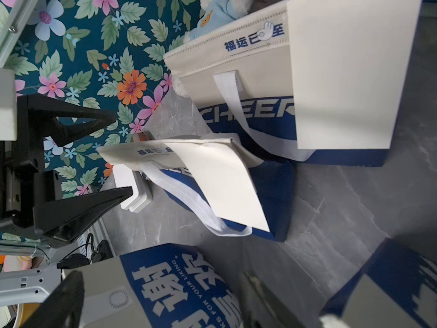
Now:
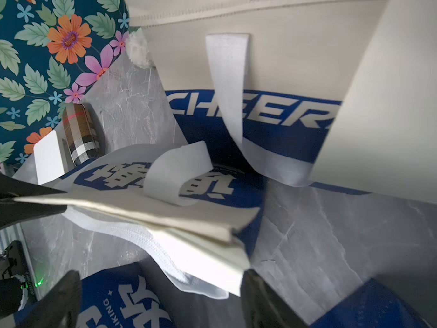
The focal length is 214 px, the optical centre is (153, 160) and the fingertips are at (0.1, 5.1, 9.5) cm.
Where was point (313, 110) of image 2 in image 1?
[290, 103]
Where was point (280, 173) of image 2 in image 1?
[292, 153]
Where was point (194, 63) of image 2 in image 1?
[211, 90]
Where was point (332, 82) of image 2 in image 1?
[289, 85]
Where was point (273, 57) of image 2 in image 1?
[254, 79]
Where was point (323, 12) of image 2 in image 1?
[267, 54]
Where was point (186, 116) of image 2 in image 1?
[214, 123]
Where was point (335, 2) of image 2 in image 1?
[270, 49]
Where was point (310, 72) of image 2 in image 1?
[277, 83]
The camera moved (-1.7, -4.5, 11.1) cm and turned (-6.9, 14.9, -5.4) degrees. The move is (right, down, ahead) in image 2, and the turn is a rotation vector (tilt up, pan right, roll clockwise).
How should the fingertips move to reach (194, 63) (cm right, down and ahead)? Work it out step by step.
Match in image 1: (211, 90)
Lens distortion: small
Corrected for the turn = (211, 90) rotated by (6.9, -14.9, 5.4) degrees = (163, 67)
Disparity in x = 163 - 194 = -31 px
Pixels from centre = 163 - 153 = 10 px
Depth = (focal length * move right - pixels from centre * move ahead) / disparity = (214 * (-1.7) - 10 * 11.1) / (-31) = (-363.8 - 111) / (-31) = -474.8 / (-31) = 15.3 cm
Right of the camera ~ 2.9 cm
Down from the camera ~ -6.4 cm
From the fingertips = (right, down, depth) - fingertips = (2.9, -6.4, 15.3) - (0.1, 5.1, 9.5) = (2.8, -11.5, 5.8) cm
Would the fingertips close on that exact spot? no
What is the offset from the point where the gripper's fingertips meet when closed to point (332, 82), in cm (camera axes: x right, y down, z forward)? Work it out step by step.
Match in image 1: (289, 85)
Lens distortion: small
Corrected for the turn = (289, 85) rotated by (6.9, -14.9, 5.4) degrees = (231, 76)
Disparity in x = 231 - 332 = -101 px
Pixels from centre = 231 - 153 = 78 px
Depth = (focal length * move right - pixels from centre * move ahead) / disparity = (214 * (-1.7) - 78 * 11.1) / (-101) = (-363.8 - 865.8) / (-101) = -1229.6 / (-101) = 12.2 cm
Right of the camera ~ 10.2 cm
Down from the camera ~ -4.1 cm
From the fingertips = (right, down, depth) - fingertips = (10.2, -4.1, 12.2) - (0.1, 5.1, 9.5) = (10.1, -9.2, 2.7) cm
Would the fingertips close on that exact spot? no
